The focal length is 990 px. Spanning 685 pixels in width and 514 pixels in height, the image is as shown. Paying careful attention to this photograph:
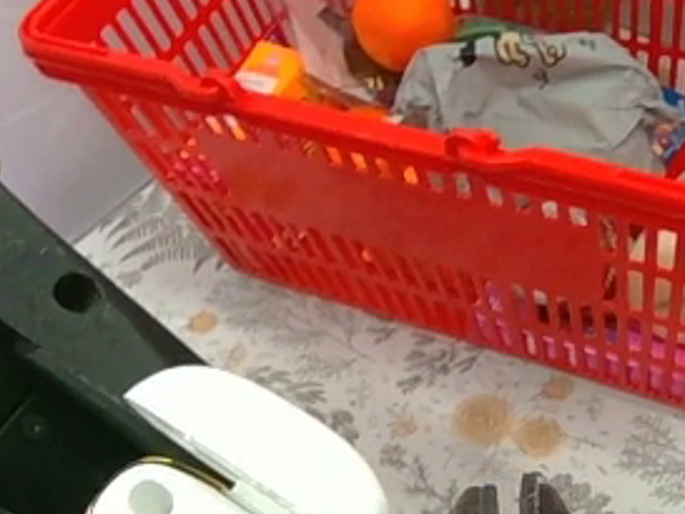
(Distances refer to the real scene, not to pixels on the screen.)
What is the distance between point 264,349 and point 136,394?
56.5cm

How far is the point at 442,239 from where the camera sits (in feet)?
1.864

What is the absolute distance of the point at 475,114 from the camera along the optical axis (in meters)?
0.622

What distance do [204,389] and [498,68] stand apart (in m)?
0.476

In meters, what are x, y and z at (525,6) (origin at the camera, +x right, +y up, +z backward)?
(0.143, 0.194, -0.778)

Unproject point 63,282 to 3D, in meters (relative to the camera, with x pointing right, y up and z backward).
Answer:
(-0.054, -0.006, -0.208)

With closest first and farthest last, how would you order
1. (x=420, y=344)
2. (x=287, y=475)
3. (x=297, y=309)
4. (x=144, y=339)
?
(x=287, y=475) < (x=144, y=339) < (x=420, y=344) < (x=297, y=309)

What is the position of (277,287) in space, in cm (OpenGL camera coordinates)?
(-4.7, -2.4, -76.9)

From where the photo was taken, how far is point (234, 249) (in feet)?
2.427

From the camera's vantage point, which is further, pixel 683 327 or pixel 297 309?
pixel 297 309

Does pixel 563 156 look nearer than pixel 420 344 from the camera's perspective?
Yes

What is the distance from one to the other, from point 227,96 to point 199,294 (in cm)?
28.0

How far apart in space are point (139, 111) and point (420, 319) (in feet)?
0.732

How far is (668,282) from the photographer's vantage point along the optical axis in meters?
0.504

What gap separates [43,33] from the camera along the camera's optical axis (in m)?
0.615

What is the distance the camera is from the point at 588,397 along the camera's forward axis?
0.637 meters

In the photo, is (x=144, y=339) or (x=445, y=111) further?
(x=445, y=111)

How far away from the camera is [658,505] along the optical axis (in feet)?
1.887

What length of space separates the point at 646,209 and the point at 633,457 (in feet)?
0.768

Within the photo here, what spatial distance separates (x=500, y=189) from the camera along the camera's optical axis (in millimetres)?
488

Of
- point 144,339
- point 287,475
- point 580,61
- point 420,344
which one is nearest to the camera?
point 287,475

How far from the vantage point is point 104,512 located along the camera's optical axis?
17.8cm

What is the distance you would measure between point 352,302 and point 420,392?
3.48 inches
